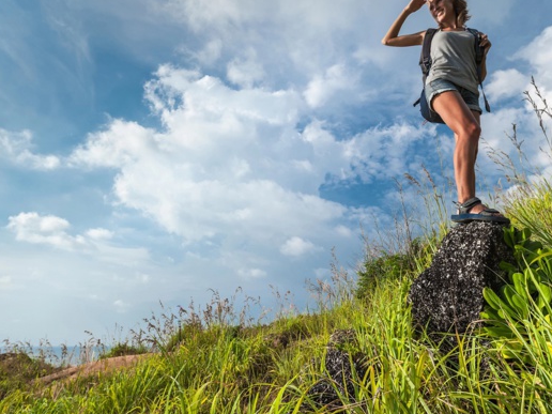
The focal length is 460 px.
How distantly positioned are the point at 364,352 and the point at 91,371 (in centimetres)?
376

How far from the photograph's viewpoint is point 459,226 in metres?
3.59

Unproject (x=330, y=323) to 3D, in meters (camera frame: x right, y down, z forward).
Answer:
(0.69, 1.50, 6.06)

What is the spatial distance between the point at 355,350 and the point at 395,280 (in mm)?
2043

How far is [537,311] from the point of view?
2571 millimetres

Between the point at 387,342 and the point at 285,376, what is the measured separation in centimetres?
161

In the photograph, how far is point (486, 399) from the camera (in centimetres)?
231

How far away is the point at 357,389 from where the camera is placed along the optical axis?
321 cm

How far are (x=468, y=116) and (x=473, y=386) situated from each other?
7.07ft

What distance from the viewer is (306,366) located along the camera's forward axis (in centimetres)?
407

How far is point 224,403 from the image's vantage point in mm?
4143

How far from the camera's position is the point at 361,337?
374cm

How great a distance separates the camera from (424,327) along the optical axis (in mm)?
3448

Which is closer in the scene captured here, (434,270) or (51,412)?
(434,270)

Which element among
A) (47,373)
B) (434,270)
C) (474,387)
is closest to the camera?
(474,387)

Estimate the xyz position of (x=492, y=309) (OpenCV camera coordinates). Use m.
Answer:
(1.39, 0.66, 3.07)

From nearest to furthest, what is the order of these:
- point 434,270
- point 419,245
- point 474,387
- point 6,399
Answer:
point 474,387
point 434,270
point 6,399
point 419,245

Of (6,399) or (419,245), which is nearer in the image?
(6,399)

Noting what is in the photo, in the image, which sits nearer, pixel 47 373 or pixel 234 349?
pixel 234 349

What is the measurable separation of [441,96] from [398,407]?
269 centimetres

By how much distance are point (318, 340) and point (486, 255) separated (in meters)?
2.17

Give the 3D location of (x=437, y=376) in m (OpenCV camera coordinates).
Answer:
(0.94, 0.99, 2.80)

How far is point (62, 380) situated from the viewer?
17.9 feet
